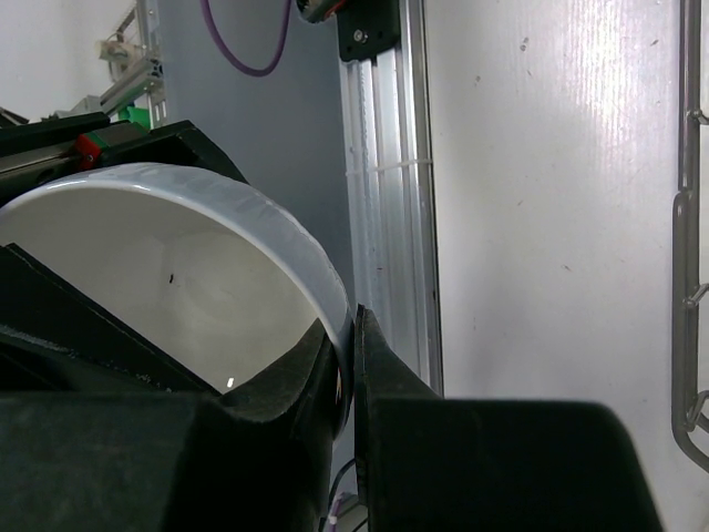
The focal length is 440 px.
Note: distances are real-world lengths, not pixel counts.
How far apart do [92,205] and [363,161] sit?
332mm

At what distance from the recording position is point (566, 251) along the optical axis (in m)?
0.31

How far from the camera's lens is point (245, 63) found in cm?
55.8

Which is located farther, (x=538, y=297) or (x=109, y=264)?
(x=538, y=297)

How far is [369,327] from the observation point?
12.0cm

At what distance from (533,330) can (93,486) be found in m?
0.34

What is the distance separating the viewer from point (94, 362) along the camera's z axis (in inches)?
3.70

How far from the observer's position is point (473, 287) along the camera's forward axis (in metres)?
0.37

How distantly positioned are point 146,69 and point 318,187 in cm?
45.8

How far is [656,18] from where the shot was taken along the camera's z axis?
0.26 metres

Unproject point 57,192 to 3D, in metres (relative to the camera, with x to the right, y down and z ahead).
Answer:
(-0.078, -0.018, 0.110)

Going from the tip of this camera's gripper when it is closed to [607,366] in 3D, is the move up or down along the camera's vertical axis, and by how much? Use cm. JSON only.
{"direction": "down", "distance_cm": 5.3}

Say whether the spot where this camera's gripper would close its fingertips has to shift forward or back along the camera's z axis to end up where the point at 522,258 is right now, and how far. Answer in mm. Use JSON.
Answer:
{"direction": "forward", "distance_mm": 186}

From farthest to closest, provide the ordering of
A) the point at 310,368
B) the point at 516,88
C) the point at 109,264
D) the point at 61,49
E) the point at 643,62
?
1. the point at 61,49
2. the point at 516,88
3. the point at 643,62
4. the point at 109,264
5. the point at 310,368

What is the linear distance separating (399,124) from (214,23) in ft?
1.22

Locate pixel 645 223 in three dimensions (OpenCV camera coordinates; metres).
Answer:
(0.180, -0.026, 0.276)

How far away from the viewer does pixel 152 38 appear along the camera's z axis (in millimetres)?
738

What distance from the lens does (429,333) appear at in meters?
0.40

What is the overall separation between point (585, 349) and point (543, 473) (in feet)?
1.04

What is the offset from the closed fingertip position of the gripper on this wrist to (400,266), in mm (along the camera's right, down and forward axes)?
(41, -16, 267)

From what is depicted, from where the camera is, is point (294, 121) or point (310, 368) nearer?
point (310, 368)

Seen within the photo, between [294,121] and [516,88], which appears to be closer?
[516,88]

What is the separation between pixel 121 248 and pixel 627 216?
28.9cm

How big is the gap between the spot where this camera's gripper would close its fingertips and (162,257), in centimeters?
6.8

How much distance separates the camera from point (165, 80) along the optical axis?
28.33 inches

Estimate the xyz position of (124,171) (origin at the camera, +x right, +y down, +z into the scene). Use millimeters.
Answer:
(-58, -23, 106)

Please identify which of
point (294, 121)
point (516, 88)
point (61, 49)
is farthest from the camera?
point (61, 49)
